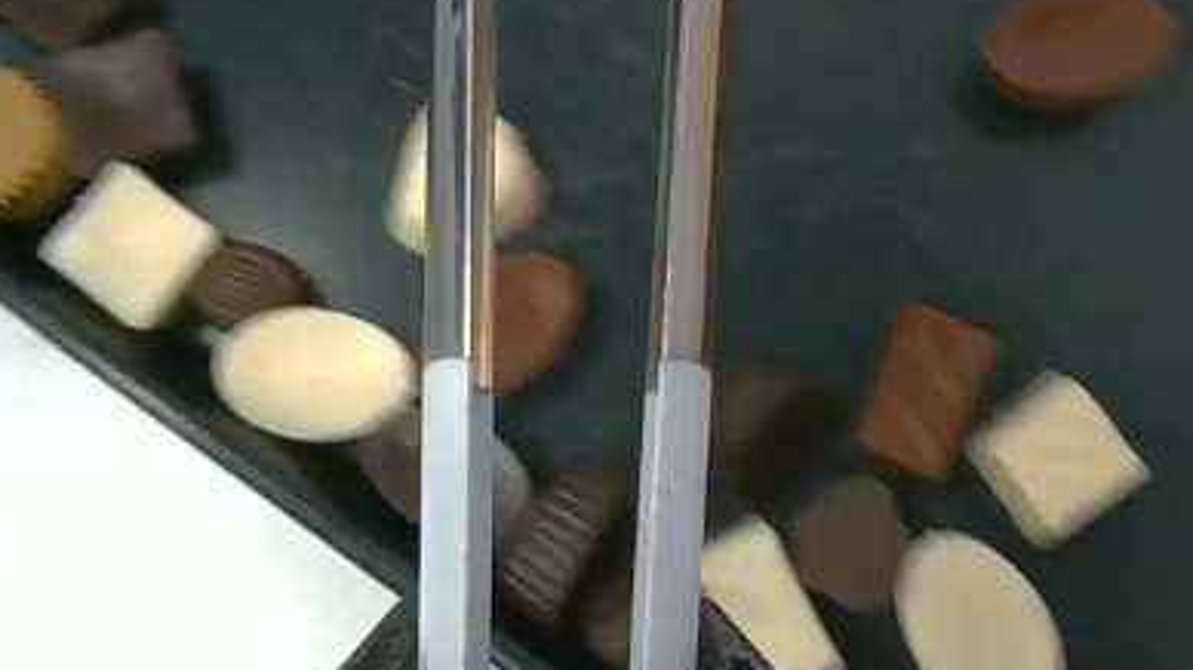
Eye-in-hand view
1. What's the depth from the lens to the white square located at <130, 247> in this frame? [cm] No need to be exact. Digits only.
28
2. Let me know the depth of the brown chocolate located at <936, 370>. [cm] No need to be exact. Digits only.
27
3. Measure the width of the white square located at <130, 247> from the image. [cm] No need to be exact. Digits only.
3
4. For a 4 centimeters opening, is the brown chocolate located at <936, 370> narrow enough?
Yes.
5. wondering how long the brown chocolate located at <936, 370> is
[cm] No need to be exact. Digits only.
3
